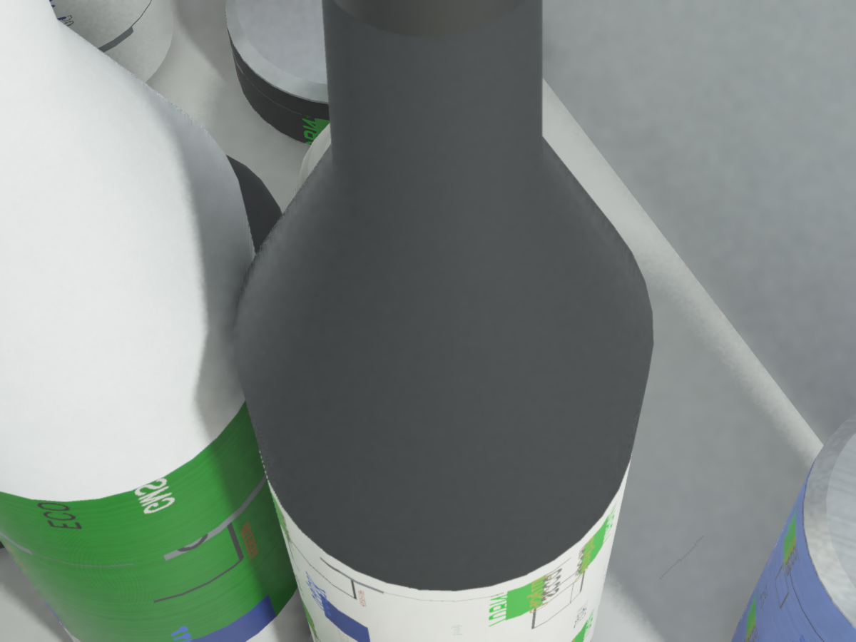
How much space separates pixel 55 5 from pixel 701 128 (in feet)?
0.67

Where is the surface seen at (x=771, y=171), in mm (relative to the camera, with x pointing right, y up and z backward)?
(93, 40, -421)

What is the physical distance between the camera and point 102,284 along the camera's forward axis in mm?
262

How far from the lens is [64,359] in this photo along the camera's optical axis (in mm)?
267

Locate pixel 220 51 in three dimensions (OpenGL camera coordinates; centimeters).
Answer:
(-7.3, 9.6, -55.1)

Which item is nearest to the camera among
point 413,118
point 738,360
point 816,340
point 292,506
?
point 413,118

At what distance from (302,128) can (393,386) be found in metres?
0.28

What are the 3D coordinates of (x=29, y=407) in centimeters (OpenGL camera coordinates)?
(-7.0, -1.5, -27.2)

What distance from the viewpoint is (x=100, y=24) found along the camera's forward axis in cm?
50.1

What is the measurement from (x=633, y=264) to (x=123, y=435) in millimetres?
99

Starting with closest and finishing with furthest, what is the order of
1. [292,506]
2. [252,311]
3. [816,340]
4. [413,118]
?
[413,118], [252,311], [292,506], [816,340]

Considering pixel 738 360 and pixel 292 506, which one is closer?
pixel 292 506

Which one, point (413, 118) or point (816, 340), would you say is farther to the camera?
point (816, 340)

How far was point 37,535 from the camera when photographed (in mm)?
325

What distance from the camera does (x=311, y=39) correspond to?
507mm

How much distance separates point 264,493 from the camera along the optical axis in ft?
1.15

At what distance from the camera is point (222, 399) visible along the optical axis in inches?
11.95

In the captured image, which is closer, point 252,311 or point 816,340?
point 252,311

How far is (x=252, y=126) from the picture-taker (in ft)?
1.75

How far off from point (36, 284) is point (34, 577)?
12.9cm

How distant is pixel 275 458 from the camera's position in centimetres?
27.7

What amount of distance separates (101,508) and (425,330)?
0.335ft

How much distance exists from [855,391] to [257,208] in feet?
0.58
